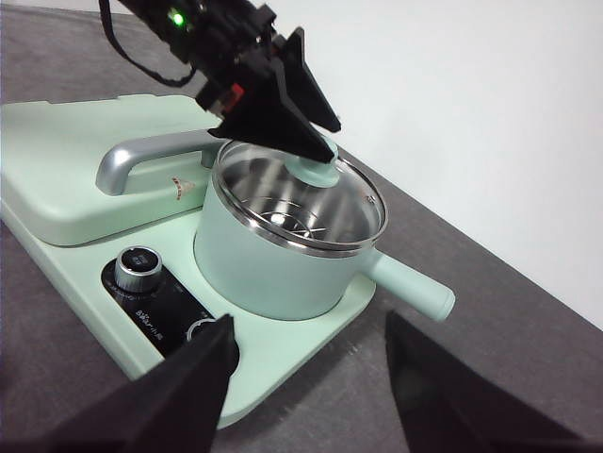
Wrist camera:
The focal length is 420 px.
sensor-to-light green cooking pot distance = 309 mm
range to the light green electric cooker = 390 mm
